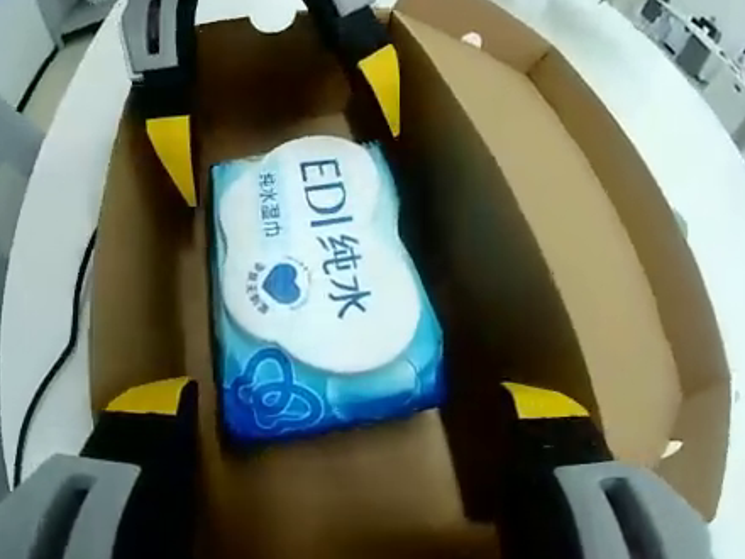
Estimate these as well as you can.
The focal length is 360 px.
Side to side, the width of the oval label @ (320, 297) is about 74 millimetres.
The open brown cardboard shoe box @ (562, 221) and the oval label @ (320, 297) sit about 109 millimetres from each other.
Seen from the camera, the open brown cardboard shoe box @ (562, 221) lies at a depth of 134 millimetres.
